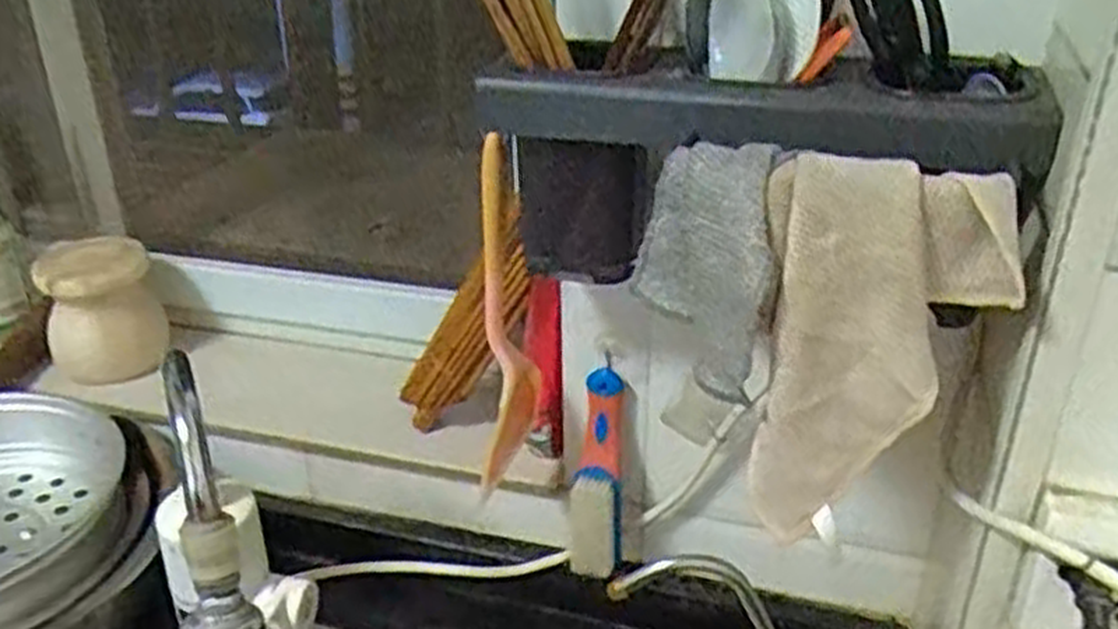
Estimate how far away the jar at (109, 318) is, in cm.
91.9
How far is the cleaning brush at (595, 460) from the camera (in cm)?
72.9
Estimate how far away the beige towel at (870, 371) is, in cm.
48.4
